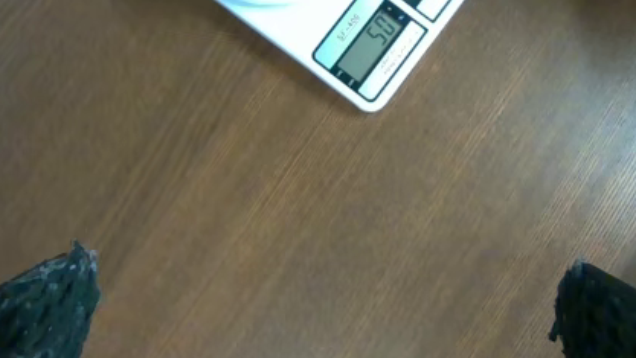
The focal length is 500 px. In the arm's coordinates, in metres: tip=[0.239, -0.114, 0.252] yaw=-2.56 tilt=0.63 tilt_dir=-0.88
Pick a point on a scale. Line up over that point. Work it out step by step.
Scale: at (353, 8)
Where the gripper would land: (362, 218)
Offset right in the image ≈ -0.006 m
Offset up in the image ≈ 0.148 m
Image right, in the arm's axes = (cos(yaw), sin(yaw)) = (cos(-2.56), sin(-2.56)) = (-0.836, -0.549)
Image up, in the arm's axes = (-sin(yaw), cos(yaw)) = (0.549, -0.836)
Move = offset right * image right + offset up * image up = -0.006 * (-0.836, -0.549) + 0.148 * (0.549, -0.836) = (0.086, -0.120) m
Target = tip + move = (0.239, -0.114) + (0.086, -0.120) = (0.325, -0.234) m
Length of the move = sqrt(0.086^2 + (-0.120)^2) = 0.148 m
Lined up already (within 0.02 m)? 0.148 >= 0.02, so no
